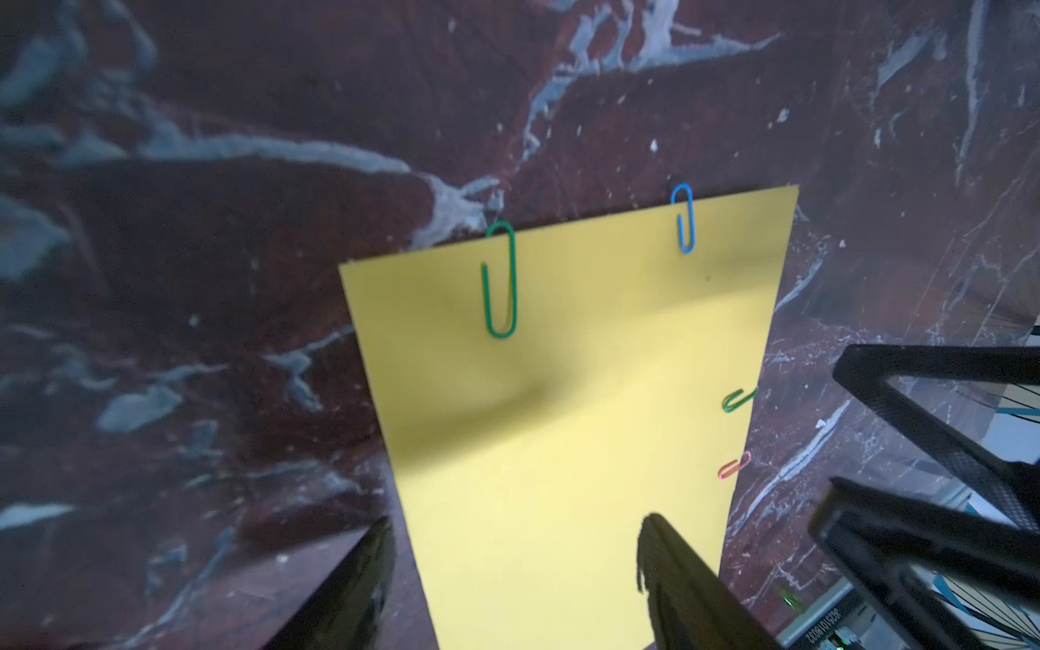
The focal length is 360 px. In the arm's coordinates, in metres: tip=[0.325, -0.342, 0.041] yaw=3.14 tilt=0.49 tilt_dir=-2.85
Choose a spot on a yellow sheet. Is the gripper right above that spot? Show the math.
Yellow sheet: at (562, 423)
Where the gripper would land: (488, 475)
Offset right in the image ≈ 0.026 m
Offset up in the image ≈ 0.010 m
Image right, in the arm's axes = (cos(yaw), sin(yaw)) = (cos(3.14), sin(3.14)) = (-1.000, 0.002)
Image up, in the arm's axes = (-sin(yaw), cos(yaw)) = (-0.002, -1.000)
Move = offset right × image right + offset up × image up = 0.026 × (-1.000, 0.002) + 0.010 × (-0.002, -1.000) = (-0.026, -0.010) m
Goal = tip + move = (0.325, -0.342) + (-0.026, -0.010) = (0.299, -0.352) m
Length of the move = √((-0.026)² + (-0.010)²) = 0.028 m
Lined up (within 0.02 m)? 0.028 ≥ 0.02, so no
